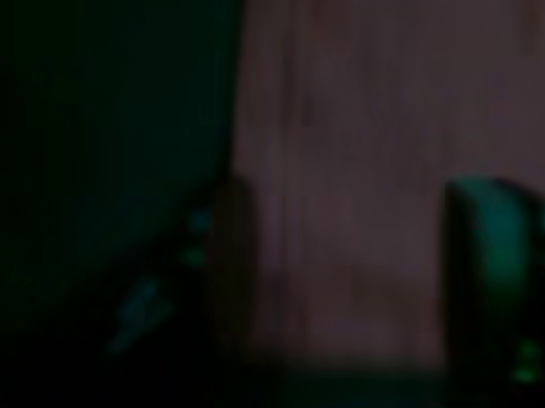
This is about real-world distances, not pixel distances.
The distance of pixel (422, 132) from pixel (176, 84) is about 3.1 inches.
A string stretched from pixel (227, 68) to pixel (261, 297) would measure 2.8 inches.
From where the picture was taken, pixel (59, 262) is about 6.6 inches away.
From the viewpoint of this photo, pixel (422, 132) is 7.6 inches away.
The distance between the lens and pixel (227, 68) is 7.3 inches.
From pixel (59, 262) to pixel (378, 250) it is 3.6 inches.
Looking through the camera, pixel (176, 84) is about 7.1 inches away.
Pixel (326, 147) sits 7.3 inches from the camera.
